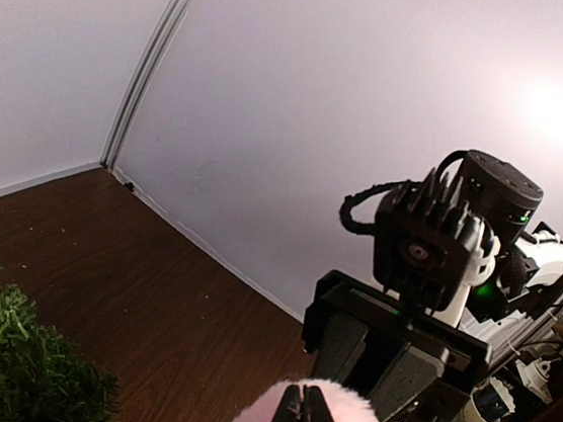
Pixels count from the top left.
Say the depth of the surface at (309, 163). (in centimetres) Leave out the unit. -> 63
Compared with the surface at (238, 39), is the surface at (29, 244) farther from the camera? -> Nope.
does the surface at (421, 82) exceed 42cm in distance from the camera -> Yep.
